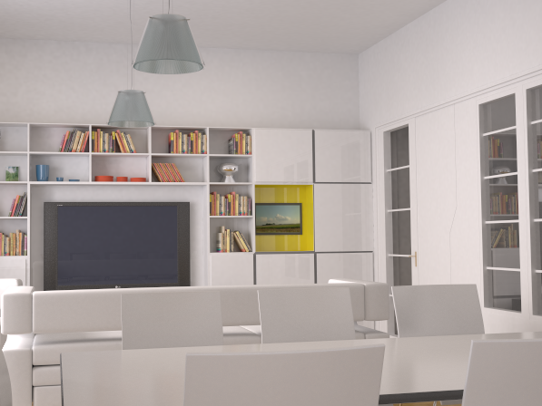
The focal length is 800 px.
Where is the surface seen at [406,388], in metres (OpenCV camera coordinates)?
(0.41, 0.56, 2.44)

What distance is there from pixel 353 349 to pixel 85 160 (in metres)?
7.77

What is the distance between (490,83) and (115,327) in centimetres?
398

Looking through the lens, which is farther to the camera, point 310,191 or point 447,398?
point 310,191

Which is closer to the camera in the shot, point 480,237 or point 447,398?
point 447,398

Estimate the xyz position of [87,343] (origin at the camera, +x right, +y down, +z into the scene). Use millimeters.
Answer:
(-1181, 909, 5164)

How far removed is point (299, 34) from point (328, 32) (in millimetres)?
339

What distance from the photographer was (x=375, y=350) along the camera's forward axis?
1.89m

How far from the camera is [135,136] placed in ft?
30.8

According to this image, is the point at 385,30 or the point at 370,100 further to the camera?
the point at 370,100

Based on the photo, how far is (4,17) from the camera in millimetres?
8284

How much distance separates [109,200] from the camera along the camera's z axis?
927cm

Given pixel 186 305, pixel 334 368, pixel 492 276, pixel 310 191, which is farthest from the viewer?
pixel 310 191

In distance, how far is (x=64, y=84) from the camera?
9.28 metres

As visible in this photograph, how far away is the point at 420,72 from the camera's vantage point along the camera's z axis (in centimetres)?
852

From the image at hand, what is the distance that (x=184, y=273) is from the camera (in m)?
9.38

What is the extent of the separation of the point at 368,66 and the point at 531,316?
4.36 m

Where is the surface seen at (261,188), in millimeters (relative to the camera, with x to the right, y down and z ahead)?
(-122, -171, 9748)

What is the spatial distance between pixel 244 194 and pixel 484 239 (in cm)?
329

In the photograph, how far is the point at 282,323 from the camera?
12.8ft

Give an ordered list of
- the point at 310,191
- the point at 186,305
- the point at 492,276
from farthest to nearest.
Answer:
the point at 310,191 > the point at 492,276 > the point at 186,305

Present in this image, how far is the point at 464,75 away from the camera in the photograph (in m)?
7.62

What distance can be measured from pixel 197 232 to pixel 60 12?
9.74 feet
